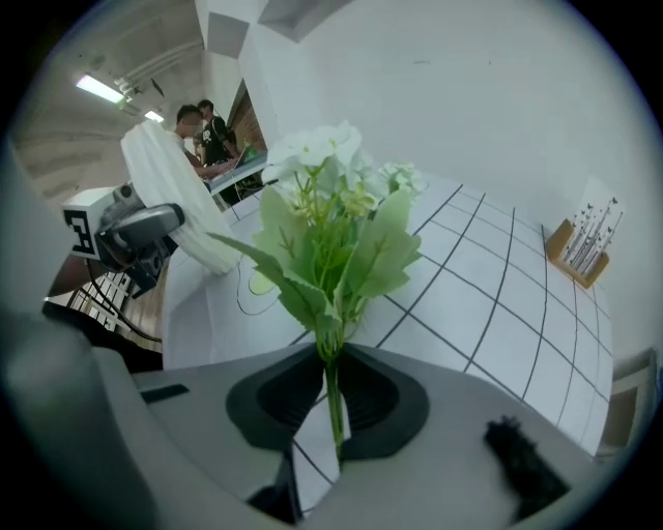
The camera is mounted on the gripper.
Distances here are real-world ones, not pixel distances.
Judging from the image, how far is point (440, 168) from point (253, 199)?
=> Close to 0.533 m.
Measure the straight-line distance from point (229, 275) to point (235, 272).
=> Around 0.011 m.
What's the camera's distance to point (234, 145)?
=> Roughly 1.481 m from the viewpoint.
